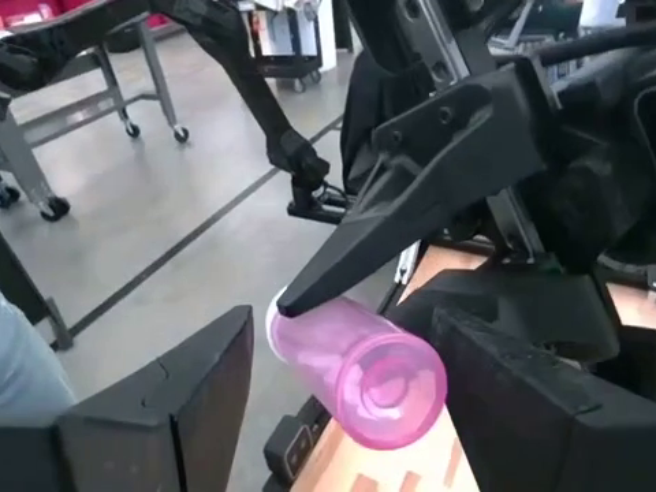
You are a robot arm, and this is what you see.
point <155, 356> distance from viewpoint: 1.69 m.
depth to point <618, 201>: 0.13 m.
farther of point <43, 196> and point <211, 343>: Point <43, 196>.
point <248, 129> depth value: 3.56 m.
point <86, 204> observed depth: 2.76 m.
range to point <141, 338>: 1.78 m.
